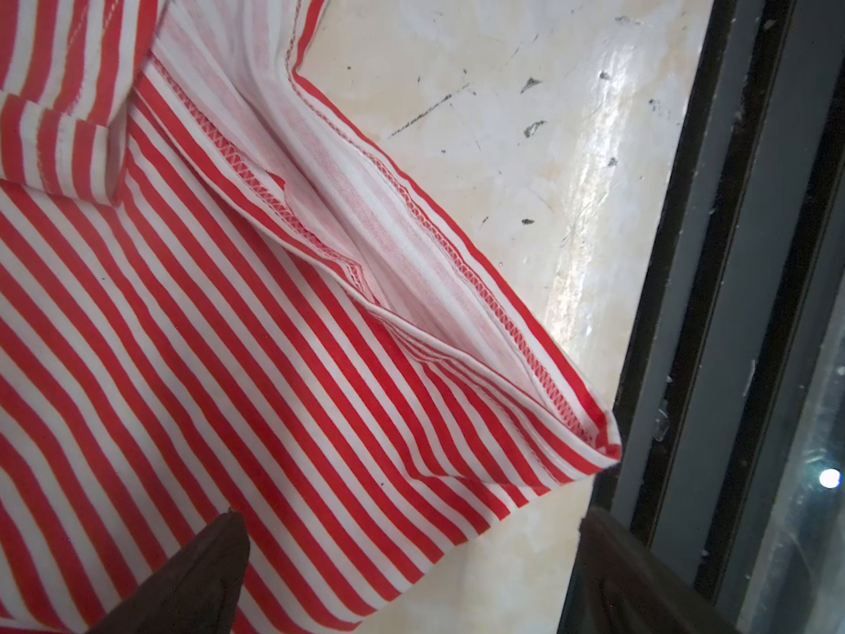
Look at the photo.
How far does the hand need to go straight ahead to be even with the fabric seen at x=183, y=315? Answer in a sentence. The forward offset of the fabric from the gripper's fingertips along the approach axis is 66 mm.
L/R offset to the fabric from the tips? Answer in a sentence. Measured left/right from the fingertips, the fabric sits 83 mm left.
Gripper-frame vertical error to the fabric? Answer in a sentence. In the wrist view, the vertical jog that puts the tool tip in line with the fabric is 28 mm up.
